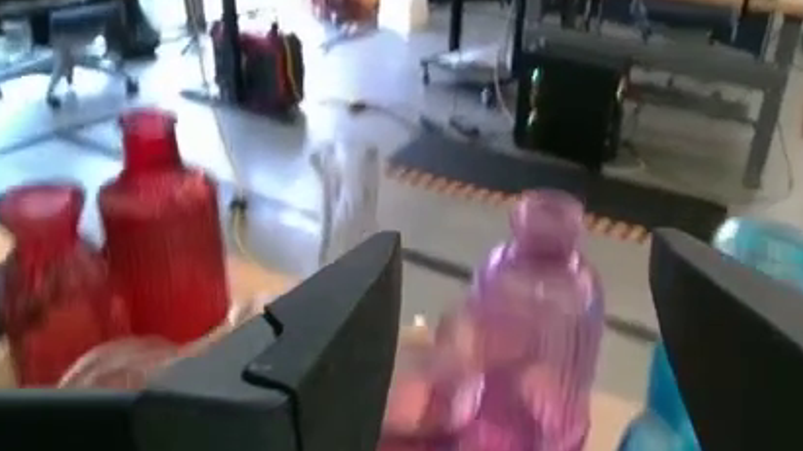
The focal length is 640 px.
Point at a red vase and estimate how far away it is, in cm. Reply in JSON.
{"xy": [157, 202], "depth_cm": 32.1}
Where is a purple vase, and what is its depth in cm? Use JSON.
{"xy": [534, 301], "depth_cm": 25.2}
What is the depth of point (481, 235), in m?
2.339
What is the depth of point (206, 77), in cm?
356.4
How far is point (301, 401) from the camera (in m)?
0.058
